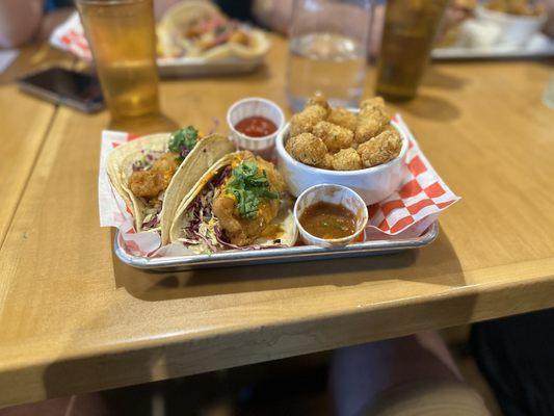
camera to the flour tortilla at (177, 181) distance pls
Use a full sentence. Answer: Seen from the camera, the flour tortilla at (177, 181) lies at a depth of 44.5 centimeters.
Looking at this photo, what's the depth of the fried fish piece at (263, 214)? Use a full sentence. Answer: From the viewpoint of this photo, the fried fish piece at (263, 214) is 43.8 centimeters away.
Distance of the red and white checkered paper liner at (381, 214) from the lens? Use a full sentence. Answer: The image puts the red and white checkered paper liner at (381, 214) at a depth of 47.7 centimeters.
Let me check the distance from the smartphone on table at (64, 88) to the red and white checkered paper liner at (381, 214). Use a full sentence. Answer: The estimated distance from the red and white checkered paper liner at (381, 214) to the smartphone on table at (64, 88) is 42.5 centimeters.
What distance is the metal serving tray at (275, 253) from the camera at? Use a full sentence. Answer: The metal serving tray at (275, 253) has a depth from the camera of 41.8 centimeters.
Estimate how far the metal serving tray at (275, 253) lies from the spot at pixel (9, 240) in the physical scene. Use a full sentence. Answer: The vector from the spot at pixel (9, 240) to the metal serving tray at (275, 253) has a length of 22.4 centimeters.
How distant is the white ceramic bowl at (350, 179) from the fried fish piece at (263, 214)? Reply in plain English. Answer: Straight-line distance, the fried fish piece at (263, 214) to the white ceramic bowl at (350, 179): 7.5 centimeters.
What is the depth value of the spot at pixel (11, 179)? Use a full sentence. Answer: From the look of it, the spot at pixel (11, 179) is 53.2 centimeters from the camera.
